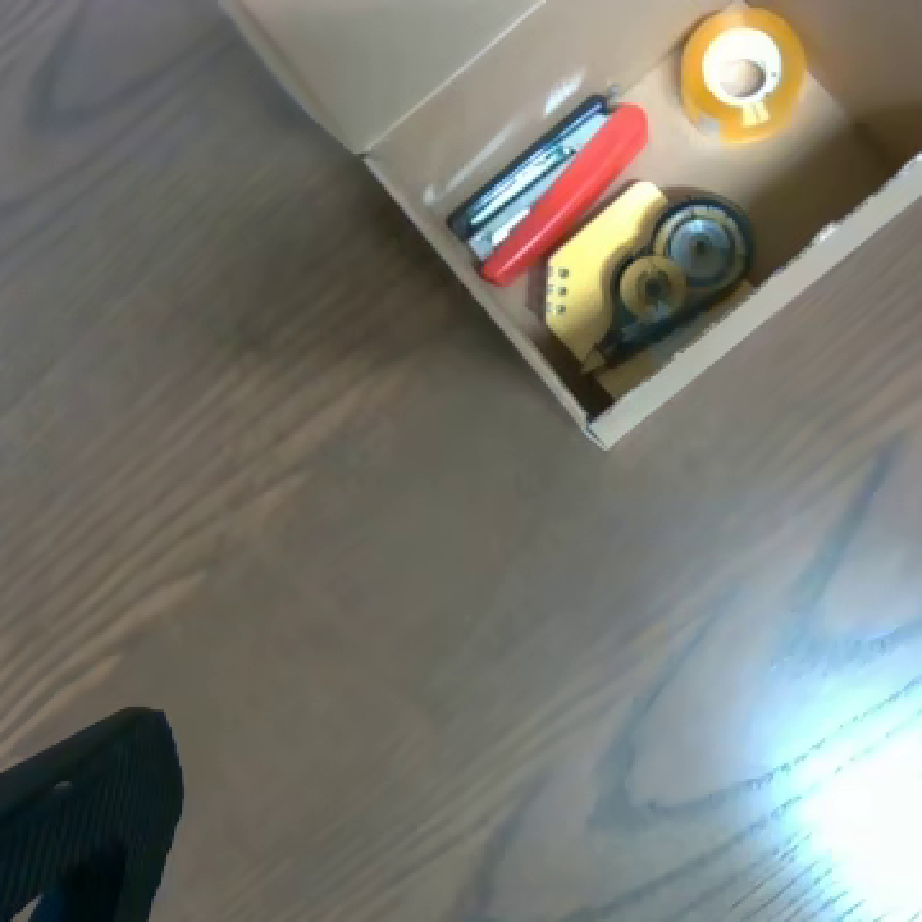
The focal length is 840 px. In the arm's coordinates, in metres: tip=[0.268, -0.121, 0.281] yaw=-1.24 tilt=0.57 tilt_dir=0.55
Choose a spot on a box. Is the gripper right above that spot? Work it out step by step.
Box: pixel (434, 80)
Going straight down, the gripper lands at: (638, 600)
Gap right in the picture ≈ -0.071 m
Gap up in the picture ≈ 0.196 m
Picture right, in the arm's axes = (cos(yaw), sin(yaw)) = (cos(-1.24), sin(-1.24)) = (0.325, -0.946)
Picture up, in the arm's axes = (-sin(yaw), cos(yaw)) = (0.946, 0.325)
Move = gap right × picture right + gap up × picture up = -0.071 × (0.325, -0.946) + 0.196 × (0.946, 0.325) = (0.162, 0.131) m
Target = tip + move = (0.268, -0.121) + (0.162, 0.131) = (0.430, 0.010) m
Distance to move = √(0.162² + 0.131²) = 0.208 m
Lined up (within 0.02 m)? 0.208 ≥ 0.02, so no
